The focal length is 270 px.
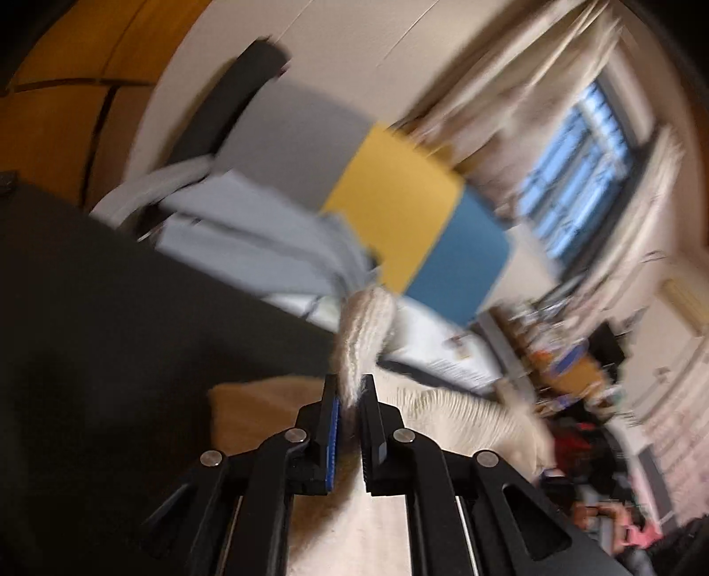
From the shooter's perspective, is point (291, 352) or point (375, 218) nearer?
point (291, 352)

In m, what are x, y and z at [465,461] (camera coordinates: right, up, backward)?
(0.035, -0.046, -0.067)

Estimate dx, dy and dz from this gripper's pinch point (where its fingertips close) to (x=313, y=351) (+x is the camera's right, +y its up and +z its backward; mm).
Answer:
(-41, -17, -191)

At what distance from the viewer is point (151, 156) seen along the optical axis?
0.79 meters

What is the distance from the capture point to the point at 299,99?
636 millimetres

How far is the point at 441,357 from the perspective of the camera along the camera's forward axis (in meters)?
0.73

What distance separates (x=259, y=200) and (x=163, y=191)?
0.782 ft

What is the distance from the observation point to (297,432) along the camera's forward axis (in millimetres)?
77

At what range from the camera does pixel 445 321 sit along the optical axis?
1020 millimetres

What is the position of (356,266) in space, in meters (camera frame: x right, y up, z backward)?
(0.020, 0.109, -0.701)

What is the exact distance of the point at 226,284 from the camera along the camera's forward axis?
31.7 centimetres

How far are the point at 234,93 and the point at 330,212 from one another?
52.6 cm

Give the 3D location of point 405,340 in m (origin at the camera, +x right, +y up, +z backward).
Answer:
(0.153, -0.088, -0.723)

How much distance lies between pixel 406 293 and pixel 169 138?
1.14 metres

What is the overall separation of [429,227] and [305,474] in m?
0.89

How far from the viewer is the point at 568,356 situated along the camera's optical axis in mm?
1515

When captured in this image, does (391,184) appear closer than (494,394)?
No

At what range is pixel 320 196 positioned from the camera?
751 millimetres

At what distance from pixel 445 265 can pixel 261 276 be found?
26.22 inches

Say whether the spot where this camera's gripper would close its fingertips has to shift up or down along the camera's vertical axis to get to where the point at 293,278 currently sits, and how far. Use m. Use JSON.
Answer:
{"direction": "up", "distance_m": 0.094}

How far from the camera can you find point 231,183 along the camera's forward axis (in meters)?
0.58

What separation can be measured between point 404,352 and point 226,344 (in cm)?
52.1

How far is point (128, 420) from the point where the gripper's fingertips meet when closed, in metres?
0.17

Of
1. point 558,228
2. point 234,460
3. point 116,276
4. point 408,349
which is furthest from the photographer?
point 558,228

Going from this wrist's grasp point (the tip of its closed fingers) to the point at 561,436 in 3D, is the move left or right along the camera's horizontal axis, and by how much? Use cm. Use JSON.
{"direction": "right", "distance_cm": 47.6}

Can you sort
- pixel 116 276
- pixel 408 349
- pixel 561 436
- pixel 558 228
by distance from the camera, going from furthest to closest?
pixel 558 228
pixel 408 349
pixel 561 436
pixel 116 276

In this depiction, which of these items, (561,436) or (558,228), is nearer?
(561,436)
